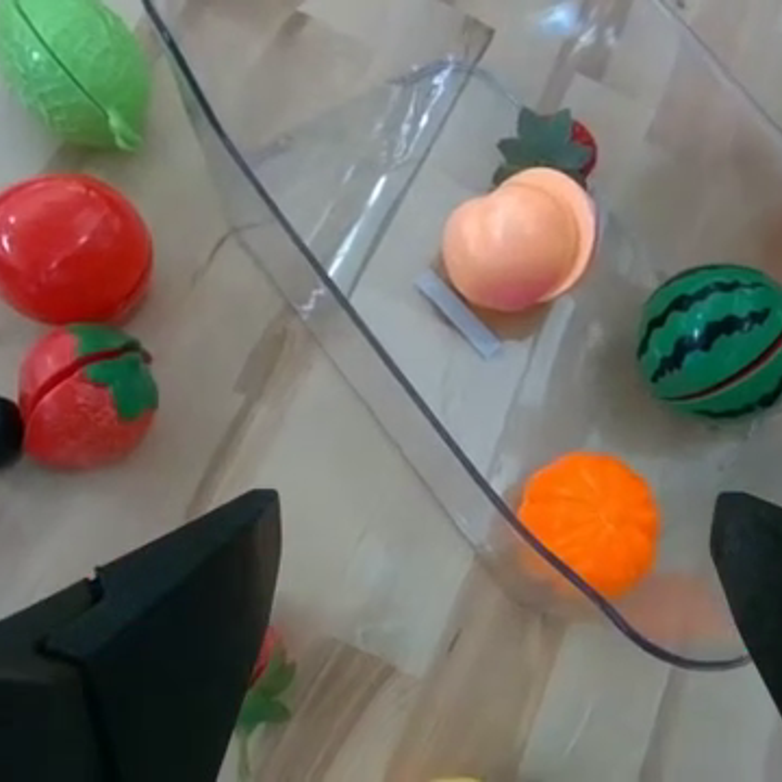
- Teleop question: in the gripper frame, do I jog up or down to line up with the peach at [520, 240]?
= up
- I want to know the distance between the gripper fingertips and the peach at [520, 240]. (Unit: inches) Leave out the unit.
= 6.8
